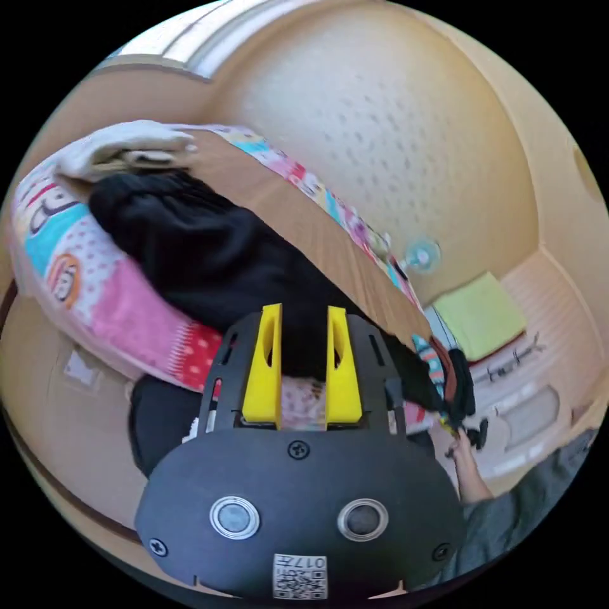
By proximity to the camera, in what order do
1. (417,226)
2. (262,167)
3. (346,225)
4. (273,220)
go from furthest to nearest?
1. (417,226)
2. (346,225)
3. (262,167)
4. (273,220)

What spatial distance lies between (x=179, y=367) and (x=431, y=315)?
2.98 m

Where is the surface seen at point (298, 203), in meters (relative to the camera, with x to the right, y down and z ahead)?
(-0.043, -0.497, 0.741)

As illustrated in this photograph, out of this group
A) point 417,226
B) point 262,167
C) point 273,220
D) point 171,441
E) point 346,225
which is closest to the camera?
point 171,441

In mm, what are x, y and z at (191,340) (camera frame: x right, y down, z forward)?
(-152, 38, 206)

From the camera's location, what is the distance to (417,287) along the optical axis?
2294 millimetres

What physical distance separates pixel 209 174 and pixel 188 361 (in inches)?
21.90

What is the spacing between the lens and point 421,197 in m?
1.48

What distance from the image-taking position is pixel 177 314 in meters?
0.20

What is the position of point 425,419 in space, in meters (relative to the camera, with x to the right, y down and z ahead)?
(0.484, 0.439, 0.571)

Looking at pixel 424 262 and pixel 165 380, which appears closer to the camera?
pixel 165 380

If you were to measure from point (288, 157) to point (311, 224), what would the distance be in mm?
1248

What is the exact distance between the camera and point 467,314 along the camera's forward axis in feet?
6.40

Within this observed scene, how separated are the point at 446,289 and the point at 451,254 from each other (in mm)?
623

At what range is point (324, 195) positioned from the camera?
131.2cm

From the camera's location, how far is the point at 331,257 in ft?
2.15

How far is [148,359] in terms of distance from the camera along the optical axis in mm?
168

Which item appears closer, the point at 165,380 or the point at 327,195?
the point at 165,380

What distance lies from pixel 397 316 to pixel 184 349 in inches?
38.15

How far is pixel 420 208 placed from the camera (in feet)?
5.15

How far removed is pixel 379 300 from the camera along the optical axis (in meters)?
0.83

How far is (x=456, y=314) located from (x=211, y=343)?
2.94 metres

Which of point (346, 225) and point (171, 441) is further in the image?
point (346, 225)
